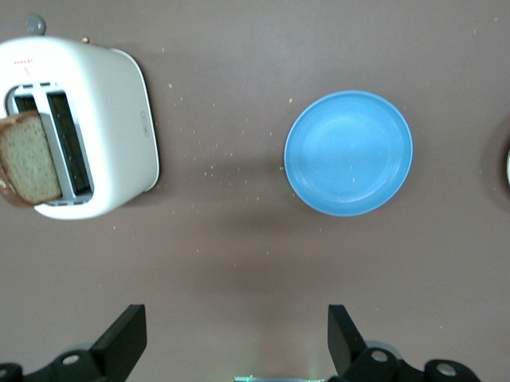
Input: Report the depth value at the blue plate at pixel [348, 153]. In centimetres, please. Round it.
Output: About 50 centimetres.
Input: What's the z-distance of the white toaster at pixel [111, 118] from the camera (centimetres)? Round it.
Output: Looks like 39 centimetres.
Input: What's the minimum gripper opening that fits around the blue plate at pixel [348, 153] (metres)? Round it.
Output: 0.20 metres or so.
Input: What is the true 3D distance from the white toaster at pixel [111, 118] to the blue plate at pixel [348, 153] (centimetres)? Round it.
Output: The distance is about 35 centimetres.
